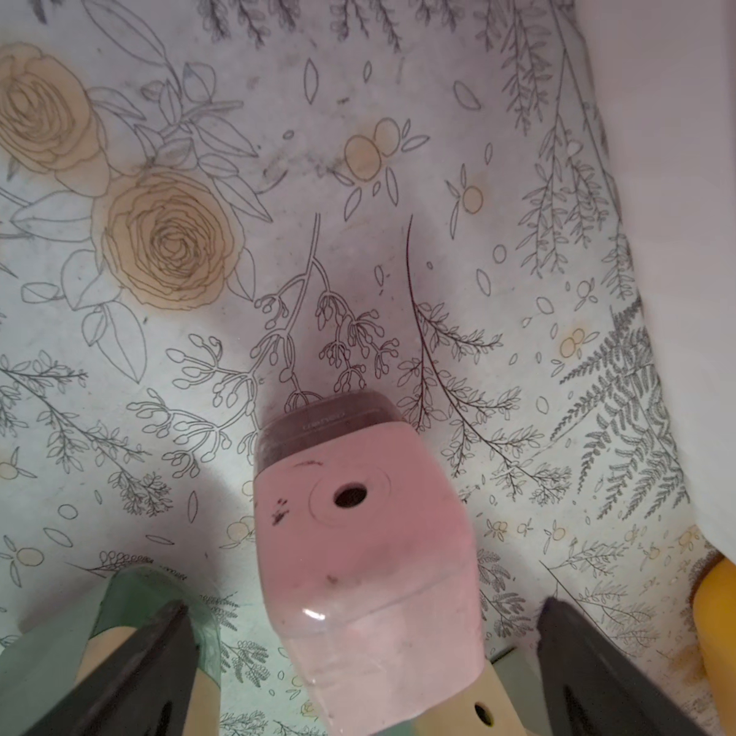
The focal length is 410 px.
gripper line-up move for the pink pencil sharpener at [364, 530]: Left by 0.2 cm and up by 0.9 cm.
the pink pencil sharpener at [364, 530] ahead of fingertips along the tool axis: 1.5 cm.
